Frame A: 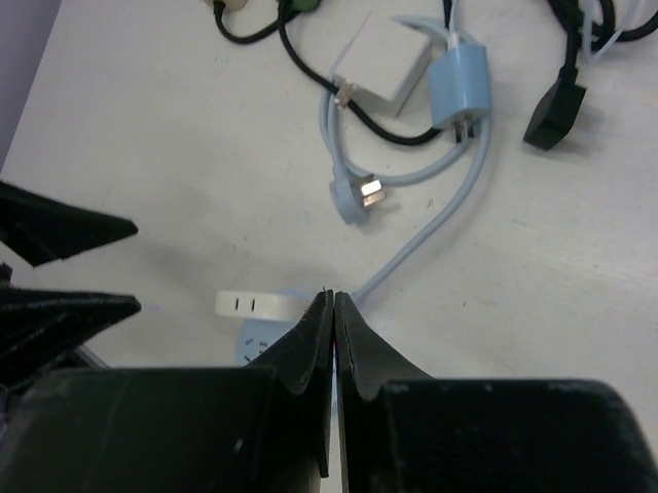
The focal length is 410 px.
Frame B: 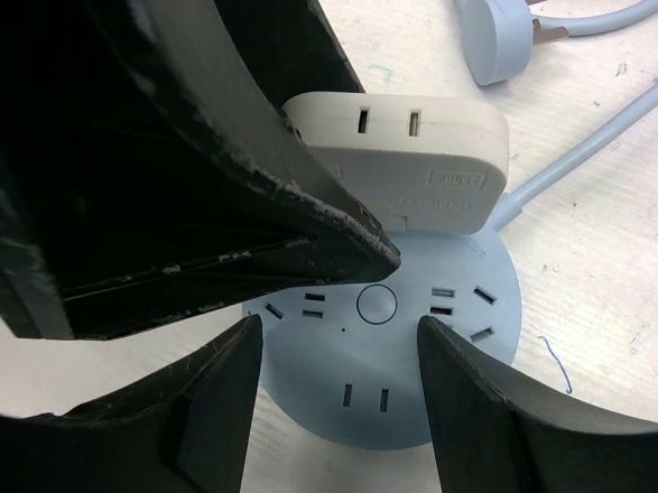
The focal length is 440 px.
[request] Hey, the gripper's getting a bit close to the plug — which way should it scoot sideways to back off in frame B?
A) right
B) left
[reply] B
